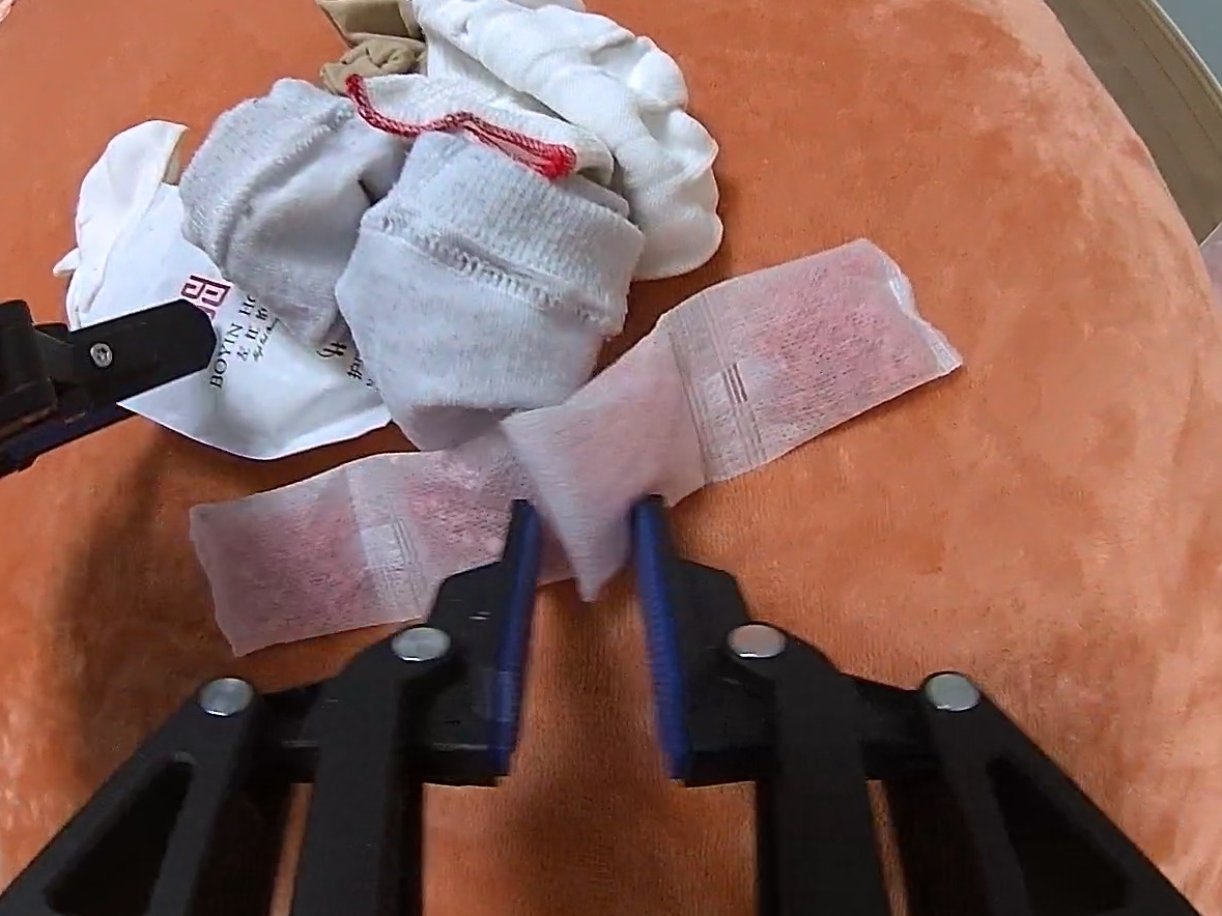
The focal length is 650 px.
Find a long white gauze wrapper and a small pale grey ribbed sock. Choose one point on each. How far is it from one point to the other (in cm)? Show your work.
Long white gauze wrapper: at (756, 365), depth ≈ 13.5 cm
Small pale grey ribbed sock: at (485, 281), depth ≈ 11.4 cm
Offset across the image ≈ 5.6 cm
Depth offset = 13.5 − 11.4 = 2.1 cm
Total distance = √(offset across the image² + depth offset²) = √(5.6² + 2.1²) = 6.0 cm
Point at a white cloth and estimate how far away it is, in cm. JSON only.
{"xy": [520, 37], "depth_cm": 13.9}
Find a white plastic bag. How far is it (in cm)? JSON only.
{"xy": [266, 393], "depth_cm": 14.3}
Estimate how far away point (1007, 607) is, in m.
0.106
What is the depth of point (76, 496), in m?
0.173
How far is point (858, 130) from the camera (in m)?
0.165
